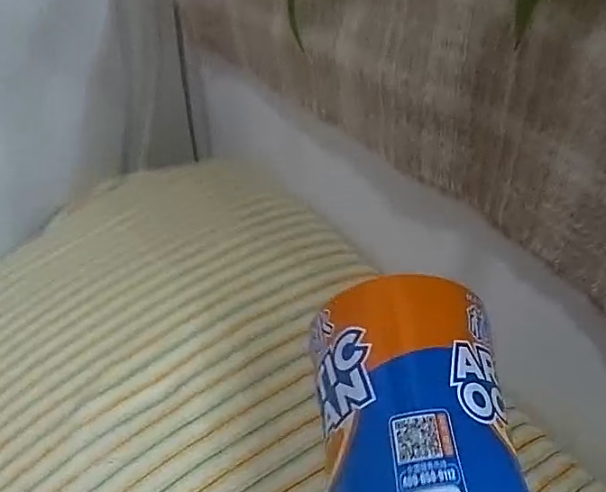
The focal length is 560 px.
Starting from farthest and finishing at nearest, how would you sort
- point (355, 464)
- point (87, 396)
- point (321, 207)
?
point (321, 207), point (87, 396), point (355, 464)

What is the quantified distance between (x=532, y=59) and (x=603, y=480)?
15.7cm

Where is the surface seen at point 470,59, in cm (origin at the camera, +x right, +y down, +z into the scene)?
(4.9, -6.2, 16.6)

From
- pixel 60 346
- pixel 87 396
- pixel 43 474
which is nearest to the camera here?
pixel 43 474

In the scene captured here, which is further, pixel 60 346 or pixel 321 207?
pixel 321 207

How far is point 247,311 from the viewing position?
9.60 inches

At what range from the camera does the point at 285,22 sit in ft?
0.784

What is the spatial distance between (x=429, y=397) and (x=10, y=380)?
19.1 cm

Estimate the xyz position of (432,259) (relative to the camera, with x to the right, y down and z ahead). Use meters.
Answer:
(0.054, 0.005, 0.231)

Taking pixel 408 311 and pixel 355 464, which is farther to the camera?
pixel 408 311

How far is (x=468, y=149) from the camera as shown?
18.3 cm

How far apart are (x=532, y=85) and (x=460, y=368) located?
0.087 meters

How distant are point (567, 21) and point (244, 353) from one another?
171mm

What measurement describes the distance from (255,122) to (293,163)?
3.7 cm

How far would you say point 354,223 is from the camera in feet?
0.874

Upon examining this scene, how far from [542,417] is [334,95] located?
160 millimetres

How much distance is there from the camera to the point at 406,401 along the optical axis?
14.0cm

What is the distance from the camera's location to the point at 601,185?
0.470 feet

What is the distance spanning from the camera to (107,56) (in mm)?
323

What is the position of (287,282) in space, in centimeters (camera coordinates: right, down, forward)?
(-0.7, 1.7, 25.6)

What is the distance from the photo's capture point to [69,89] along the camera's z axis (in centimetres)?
31.9

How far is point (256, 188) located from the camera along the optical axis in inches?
12.28

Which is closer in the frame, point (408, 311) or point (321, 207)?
point (408, 311)
